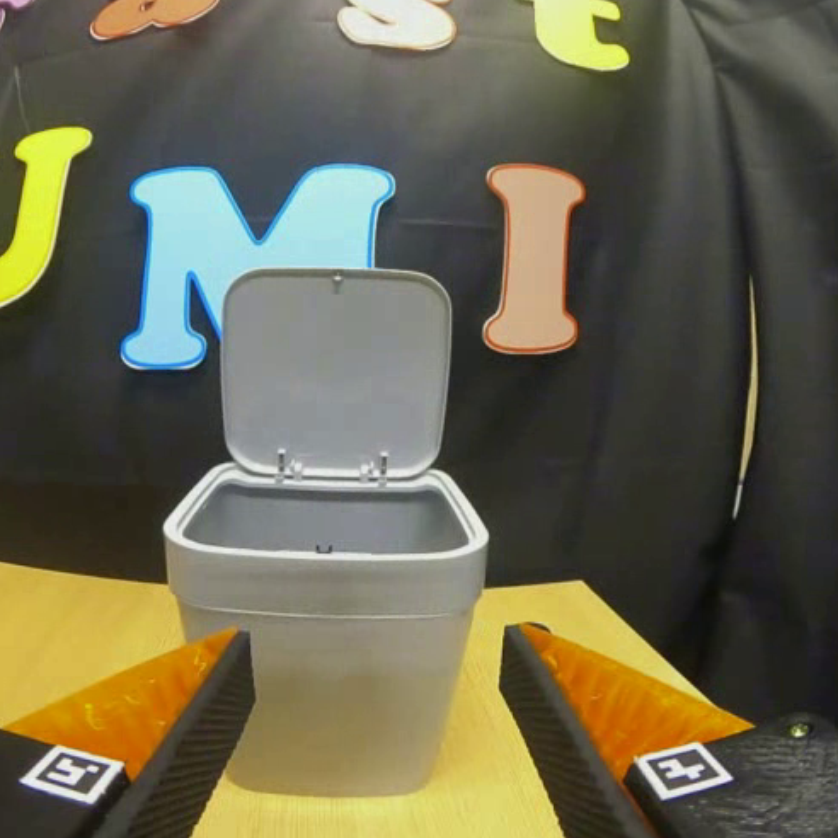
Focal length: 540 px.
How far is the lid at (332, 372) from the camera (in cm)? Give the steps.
Real size: about 18.4 cm
Edge pixels: (222, 371), (446, 375)
Size in the image = sqrt((446 - 222)^2 + (375 - 371)^2) = 224 px
Depth = focal length * real size / size in the image = 540 * 18.4 / 224 = 44.4 cm
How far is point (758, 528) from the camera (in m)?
0.659
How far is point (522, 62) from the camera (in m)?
0.649
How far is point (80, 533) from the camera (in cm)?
67.7
